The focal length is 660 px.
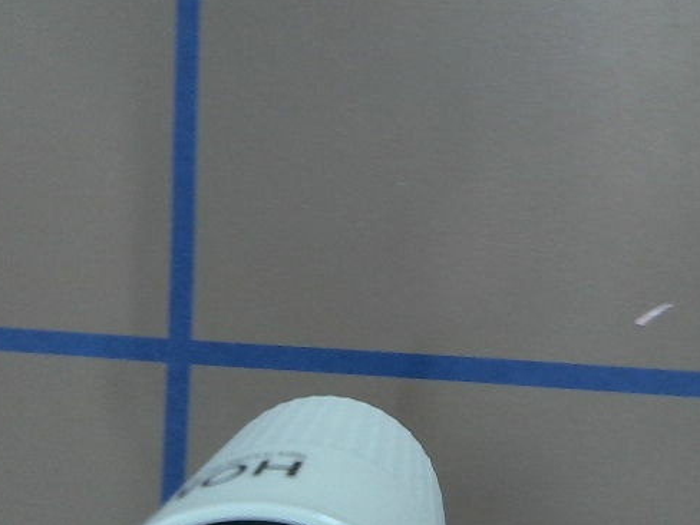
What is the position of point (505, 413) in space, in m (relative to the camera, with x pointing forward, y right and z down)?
(0.258, 0.062, 0.060)

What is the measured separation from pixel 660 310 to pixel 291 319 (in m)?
0.146

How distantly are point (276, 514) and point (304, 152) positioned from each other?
190 mm

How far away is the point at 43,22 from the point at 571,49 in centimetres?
22.0

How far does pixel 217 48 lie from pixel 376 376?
150 mm

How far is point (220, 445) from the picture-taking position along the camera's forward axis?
0.274m

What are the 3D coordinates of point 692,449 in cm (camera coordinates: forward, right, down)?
(24.7, 13.2, 7.3)

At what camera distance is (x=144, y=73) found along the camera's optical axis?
28.4 centimetres

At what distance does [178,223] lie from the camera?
0.280m

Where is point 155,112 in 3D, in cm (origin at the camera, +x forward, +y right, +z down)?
(28.3, -8.0, -6.2)

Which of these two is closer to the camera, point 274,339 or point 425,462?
point 425,462

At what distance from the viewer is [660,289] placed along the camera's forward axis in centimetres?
25.1

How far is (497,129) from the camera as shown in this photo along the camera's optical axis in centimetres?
26.2

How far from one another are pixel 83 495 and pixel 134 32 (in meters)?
0.195

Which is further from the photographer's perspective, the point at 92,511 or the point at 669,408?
the point at 92,511

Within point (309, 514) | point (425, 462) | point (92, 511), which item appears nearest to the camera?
point (309, 514)

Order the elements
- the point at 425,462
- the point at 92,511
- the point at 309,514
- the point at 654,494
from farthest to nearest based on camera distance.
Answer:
the point at 92,511, the point at 654,494, the point at 425,462, the point at 309,514

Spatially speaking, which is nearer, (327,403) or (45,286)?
(327,403)

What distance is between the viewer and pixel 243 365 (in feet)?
0.900

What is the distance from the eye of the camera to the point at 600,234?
10.03 inches

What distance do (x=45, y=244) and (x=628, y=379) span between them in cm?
24.6

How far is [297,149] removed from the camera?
0.274 meters

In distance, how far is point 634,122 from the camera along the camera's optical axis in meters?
0.254
